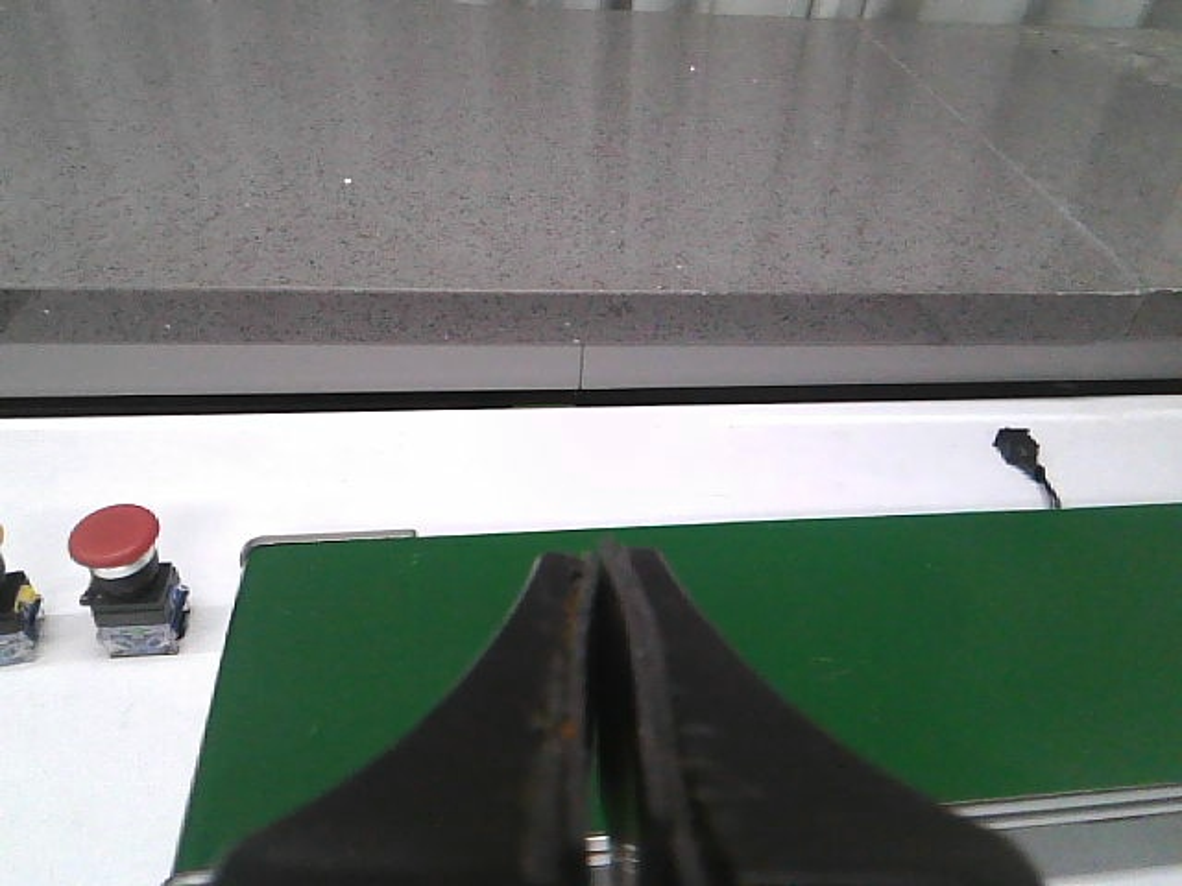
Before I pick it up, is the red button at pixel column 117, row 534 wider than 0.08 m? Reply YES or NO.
NO

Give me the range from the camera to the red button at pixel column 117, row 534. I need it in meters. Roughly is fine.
roughly 0.42 m

